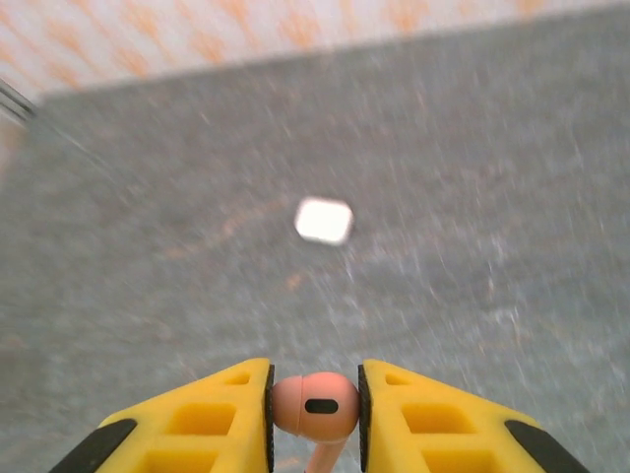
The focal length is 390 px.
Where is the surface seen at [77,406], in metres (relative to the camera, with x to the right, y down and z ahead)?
(-0.269, 0.193, 0.424)

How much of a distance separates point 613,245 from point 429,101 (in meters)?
0.24

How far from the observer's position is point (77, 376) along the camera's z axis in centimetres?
44.0

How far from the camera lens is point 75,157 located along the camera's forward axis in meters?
0.60

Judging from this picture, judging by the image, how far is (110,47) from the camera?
58.8cm

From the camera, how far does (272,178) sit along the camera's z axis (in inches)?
18.84

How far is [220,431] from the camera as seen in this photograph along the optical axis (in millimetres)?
72

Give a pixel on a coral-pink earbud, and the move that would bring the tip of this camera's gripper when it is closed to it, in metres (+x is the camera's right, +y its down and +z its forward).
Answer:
[315, 406], offset (-0.001, 0.004, -0.006)

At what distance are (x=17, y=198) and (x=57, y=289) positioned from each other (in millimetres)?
210

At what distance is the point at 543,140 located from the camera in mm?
402

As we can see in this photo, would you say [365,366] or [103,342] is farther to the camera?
[103,342]

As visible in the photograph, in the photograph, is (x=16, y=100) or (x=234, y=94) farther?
(x=16, y=100)

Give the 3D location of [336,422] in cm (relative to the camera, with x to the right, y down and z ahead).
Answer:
(0.4, 4.3, 8.7)

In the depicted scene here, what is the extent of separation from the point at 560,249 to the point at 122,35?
2.084 ft

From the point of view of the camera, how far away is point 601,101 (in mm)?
401

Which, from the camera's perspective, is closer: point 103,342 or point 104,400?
point 104,400

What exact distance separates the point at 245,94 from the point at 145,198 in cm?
20.4

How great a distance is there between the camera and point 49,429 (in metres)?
0.42
